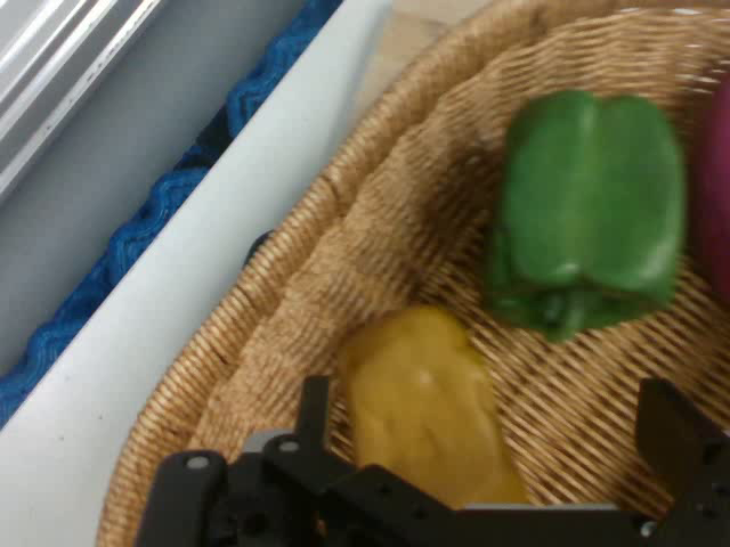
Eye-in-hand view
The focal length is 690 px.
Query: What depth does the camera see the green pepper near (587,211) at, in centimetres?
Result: 22.4 centimetres.
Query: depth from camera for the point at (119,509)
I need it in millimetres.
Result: 212 millimetres.
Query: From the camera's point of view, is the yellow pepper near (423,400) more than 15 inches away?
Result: No.
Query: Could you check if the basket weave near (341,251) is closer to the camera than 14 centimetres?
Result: No.
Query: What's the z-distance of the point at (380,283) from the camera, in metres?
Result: 0.280 metres.
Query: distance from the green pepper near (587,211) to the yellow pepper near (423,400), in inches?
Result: 3.2 inches.
